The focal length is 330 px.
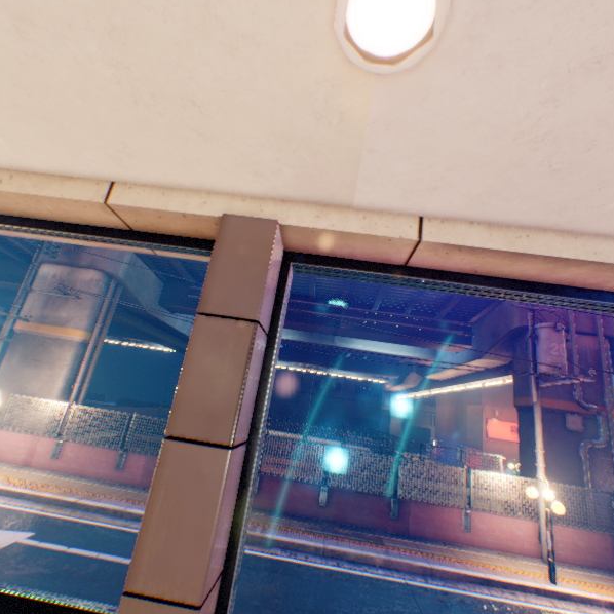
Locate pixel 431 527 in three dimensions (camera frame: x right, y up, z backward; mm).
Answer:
(3972, -6988, -10503)

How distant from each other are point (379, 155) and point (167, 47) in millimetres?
866

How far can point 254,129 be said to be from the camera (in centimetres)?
138

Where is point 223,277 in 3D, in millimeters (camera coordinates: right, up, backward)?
(-422, 149, -1664)

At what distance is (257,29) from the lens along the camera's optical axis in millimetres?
996

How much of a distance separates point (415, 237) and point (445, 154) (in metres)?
0.47

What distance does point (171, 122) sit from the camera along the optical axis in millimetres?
1407

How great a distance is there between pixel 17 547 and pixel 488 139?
1018cm

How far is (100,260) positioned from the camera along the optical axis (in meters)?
15.2

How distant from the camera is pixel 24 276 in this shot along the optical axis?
19.8 metres

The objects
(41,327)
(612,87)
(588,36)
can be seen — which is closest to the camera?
(588,36)

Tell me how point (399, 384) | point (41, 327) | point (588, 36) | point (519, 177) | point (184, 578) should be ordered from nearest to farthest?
point (588, 36)
point (184, 578)
point (519, 177)
point (41, 327)
point (399, 384)

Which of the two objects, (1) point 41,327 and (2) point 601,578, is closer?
(2) point 601,578

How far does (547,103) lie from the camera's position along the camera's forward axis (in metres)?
1.08

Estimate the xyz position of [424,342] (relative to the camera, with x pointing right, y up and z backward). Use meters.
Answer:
(6.75, -2.01, -18.81)

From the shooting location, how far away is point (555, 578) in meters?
8.79

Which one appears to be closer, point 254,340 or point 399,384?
point 254,340

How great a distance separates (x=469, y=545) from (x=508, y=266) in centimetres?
1194

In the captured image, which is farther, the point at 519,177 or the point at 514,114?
the point at 519,177

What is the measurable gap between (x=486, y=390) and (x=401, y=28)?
111ft

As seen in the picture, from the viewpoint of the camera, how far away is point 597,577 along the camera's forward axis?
30.6ft

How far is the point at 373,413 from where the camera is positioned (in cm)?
5309

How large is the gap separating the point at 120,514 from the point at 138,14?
11271 millimetres
